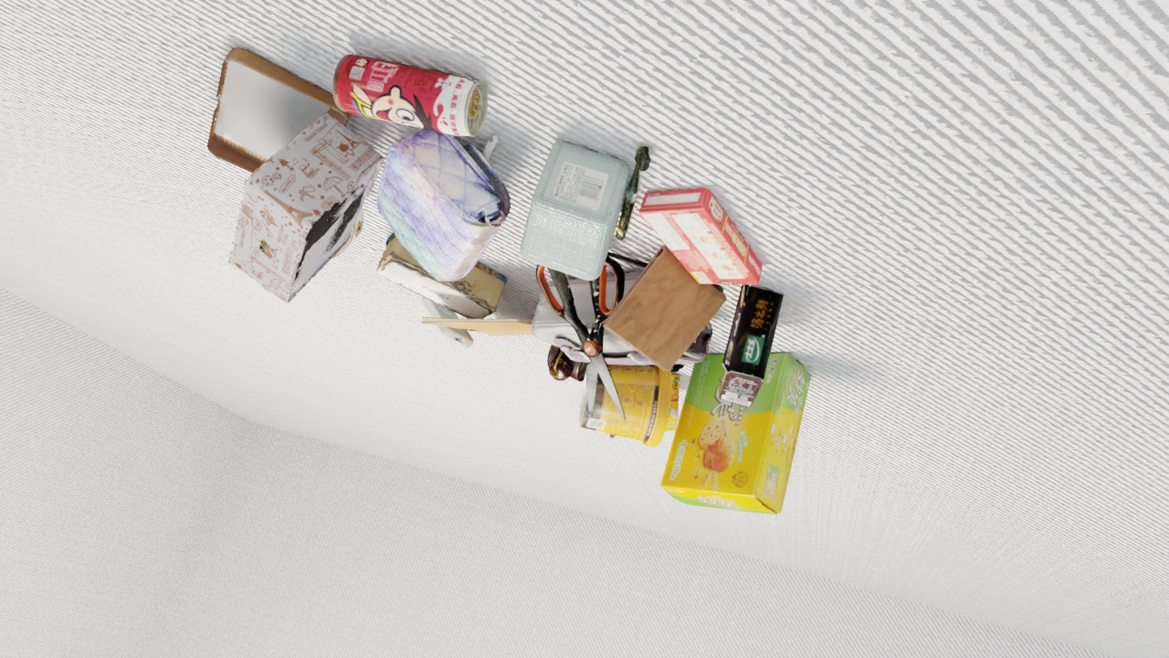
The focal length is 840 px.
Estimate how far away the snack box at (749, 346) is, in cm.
98.6
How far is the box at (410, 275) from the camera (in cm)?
116.7
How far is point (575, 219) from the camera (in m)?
0.796
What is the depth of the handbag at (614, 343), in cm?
109.6
